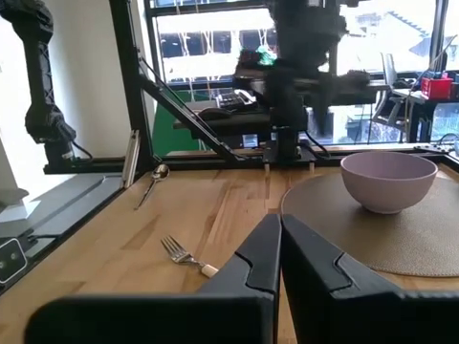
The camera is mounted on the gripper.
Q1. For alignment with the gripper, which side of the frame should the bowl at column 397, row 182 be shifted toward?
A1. left

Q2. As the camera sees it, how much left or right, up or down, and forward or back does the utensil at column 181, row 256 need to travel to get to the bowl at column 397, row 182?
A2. right: 12.0in, up: 3.9in, forward: 1.2in

